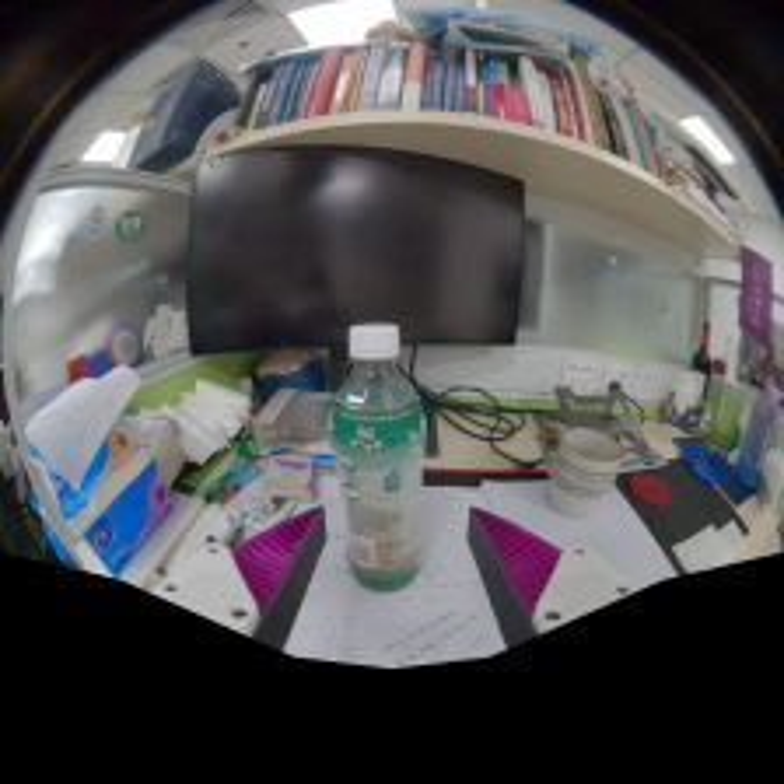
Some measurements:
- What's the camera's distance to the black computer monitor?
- 386 mm
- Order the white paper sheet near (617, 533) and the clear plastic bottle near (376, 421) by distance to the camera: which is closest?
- The clear plastic bottle
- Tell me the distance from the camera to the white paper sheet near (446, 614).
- 196 mm
